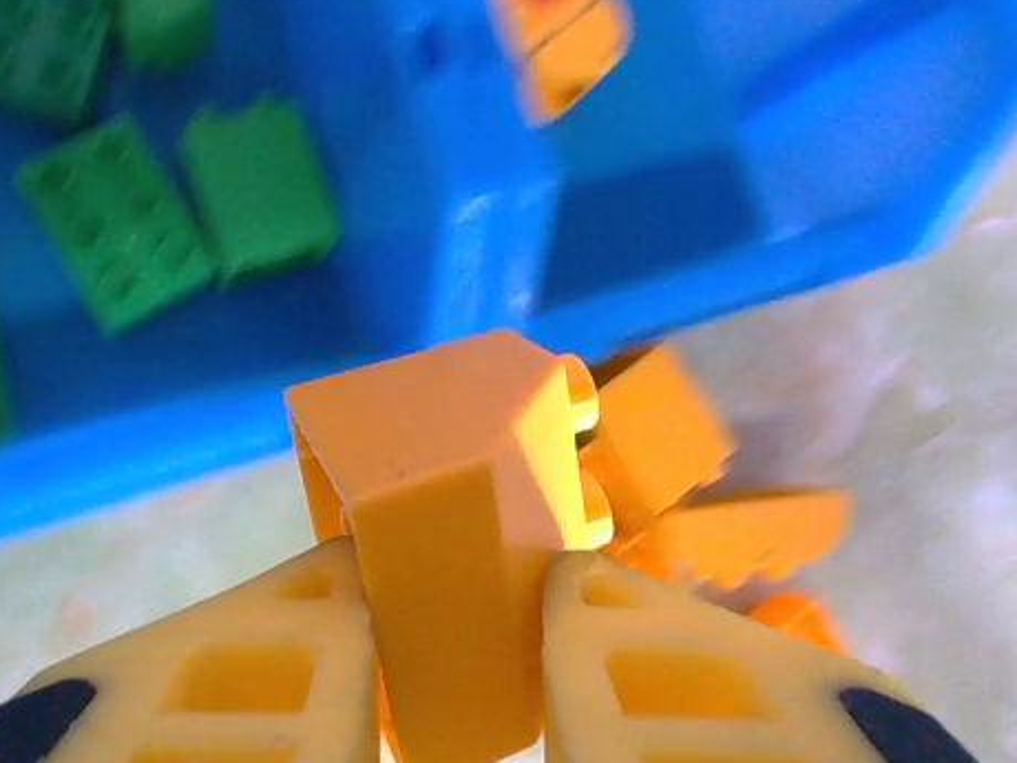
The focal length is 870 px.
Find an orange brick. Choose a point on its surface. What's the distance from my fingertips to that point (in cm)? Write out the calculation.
Where the fingertips would meet: at (460, 541), depth ≈ 9.5 cm
Orange brick: at (441, 503), depth ≈ 7.7 cm
Forward = object depth − fingertip depth = 7.7 − 9.5 = -1.8 cm
Right of the fingertips ≈ -0.2 cm
Down from the fingertips ≈ -0.9 cm
Total distance = √(forward² + right² + down²) = √((-1.8)² + (-0.2)² + (-0.9)²) = 2.0 cm
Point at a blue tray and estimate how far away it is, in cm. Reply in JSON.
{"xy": [410, 215], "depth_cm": 18.2}
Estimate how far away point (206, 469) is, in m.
0.20
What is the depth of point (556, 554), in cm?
8.5
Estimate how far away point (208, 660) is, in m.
0.07
